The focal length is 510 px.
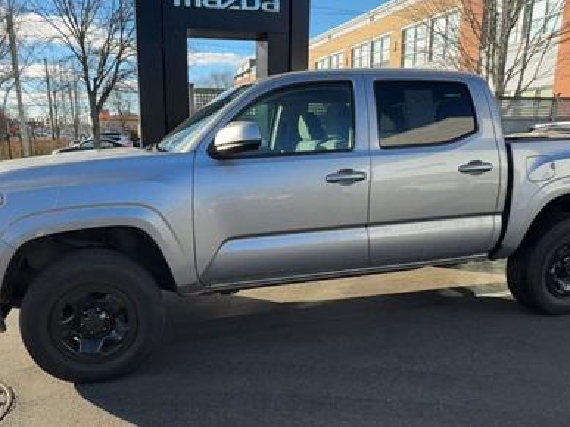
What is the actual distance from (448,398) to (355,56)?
50.2 metres

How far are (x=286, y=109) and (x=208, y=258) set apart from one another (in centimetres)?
120

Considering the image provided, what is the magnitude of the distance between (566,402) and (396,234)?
5.03 feet

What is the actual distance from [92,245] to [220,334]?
1277 millimetres

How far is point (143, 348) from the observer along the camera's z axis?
3385 mm

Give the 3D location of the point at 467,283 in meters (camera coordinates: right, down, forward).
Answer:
(1.93, 0.74, 5.26)

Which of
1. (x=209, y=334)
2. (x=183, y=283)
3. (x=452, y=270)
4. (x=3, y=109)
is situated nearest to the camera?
(x=183, y=283)

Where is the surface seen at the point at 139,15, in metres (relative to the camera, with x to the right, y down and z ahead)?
(-1.82, -2.48, 6.50)

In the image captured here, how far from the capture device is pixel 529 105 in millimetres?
20024

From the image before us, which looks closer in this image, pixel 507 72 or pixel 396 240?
pixel 396 240

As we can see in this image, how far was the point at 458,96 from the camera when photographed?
4.00 metres

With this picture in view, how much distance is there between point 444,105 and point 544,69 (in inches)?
1044

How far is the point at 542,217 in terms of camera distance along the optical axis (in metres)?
4.32

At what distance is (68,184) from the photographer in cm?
314

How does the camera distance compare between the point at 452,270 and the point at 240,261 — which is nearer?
the point at 240,261

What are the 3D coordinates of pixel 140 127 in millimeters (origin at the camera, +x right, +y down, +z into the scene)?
(-1858, -1110, 6651)

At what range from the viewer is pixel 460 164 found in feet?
12.5

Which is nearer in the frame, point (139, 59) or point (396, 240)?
point (396, 240)

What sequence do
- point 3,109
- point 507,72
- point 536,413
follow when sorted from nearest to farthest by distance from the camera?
point 536,413, point 507,72, point 3,109

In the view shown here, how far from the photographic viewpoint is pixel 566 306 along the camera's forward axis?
4.26 meters

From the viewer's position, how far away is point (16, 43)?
1976 cm

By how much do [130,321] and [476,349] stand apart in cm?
247

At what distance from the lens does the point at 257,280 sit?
3.59 metres
